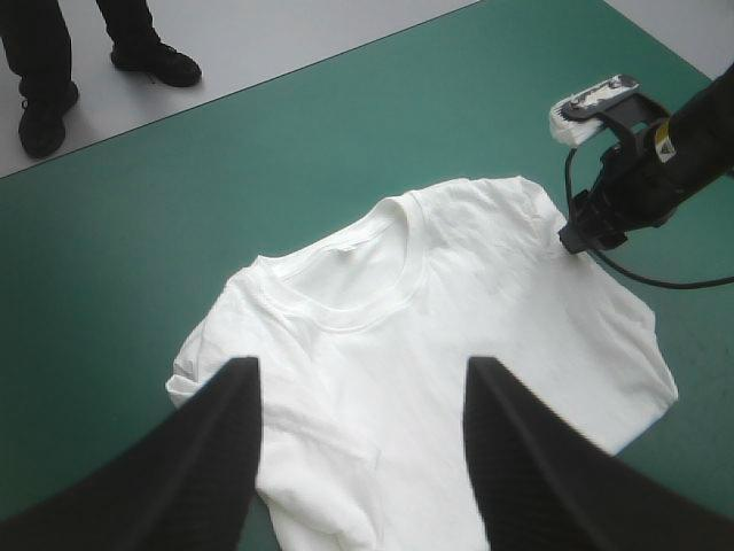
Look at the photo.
Is the separation between the shirt located at (424, 357) and the camera under 20 centimetres?
no
What's the extra depth of the spot at pixel (641, 445) beyond the spot at pixel (617, 522)? Answer in centimeters. A rough figure will do. Say it as you would aloud.
forty-one centimetres
Depth comparison between the spot at pixel (600, 79) and the spot at pixel (265, 47): which is farther?
the spot at pixel (265, 47)
How far back from the lens is the spot at pixel (586, 443)? Answer in centimeters. A rough figure will do. Say it as you would aloud.
eight centimetres
